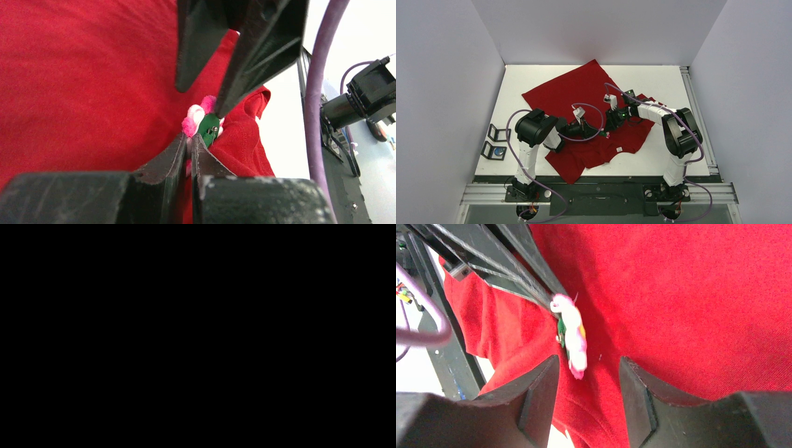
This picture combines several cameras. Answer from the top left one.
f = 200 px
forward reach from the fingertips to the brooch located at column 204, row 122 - 9 mm.
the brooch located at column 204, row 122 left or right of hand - Right.
